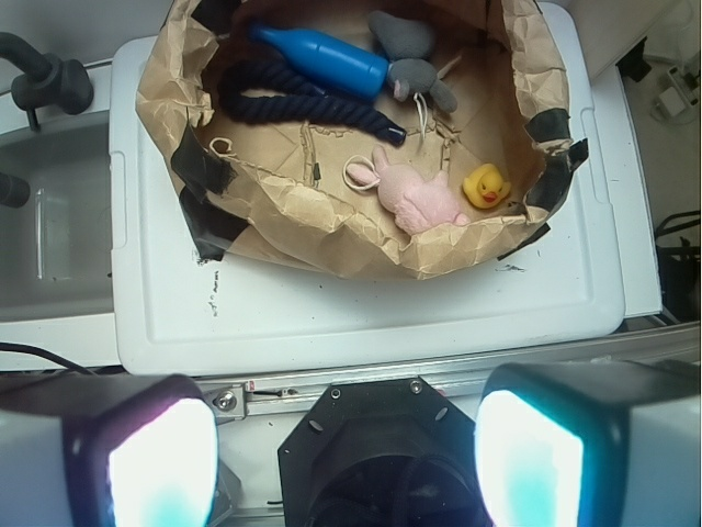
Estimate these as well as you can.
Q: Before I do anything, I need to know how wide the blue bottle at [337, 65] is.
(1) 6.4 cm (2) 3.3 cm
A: (2) 3.3 cm
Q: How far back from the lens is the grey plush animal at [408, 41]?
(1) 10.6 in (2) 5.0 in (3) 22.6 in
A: (1) 10.6 in
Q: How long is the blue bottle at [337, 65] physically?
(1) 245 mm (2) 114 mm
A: (2) 114 mm
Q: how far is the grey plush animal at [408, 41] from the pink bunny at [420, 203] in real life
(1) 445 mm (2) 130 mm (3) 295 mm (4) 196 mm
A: (2) 130 mm
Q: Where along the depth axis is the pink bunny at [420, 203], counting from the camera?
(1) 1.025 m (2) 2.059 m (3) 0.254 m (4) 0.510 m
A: (3) 0.254 m
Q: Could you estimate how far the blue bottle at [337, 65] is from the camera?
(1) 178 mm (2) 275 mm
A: (2) 275 mm
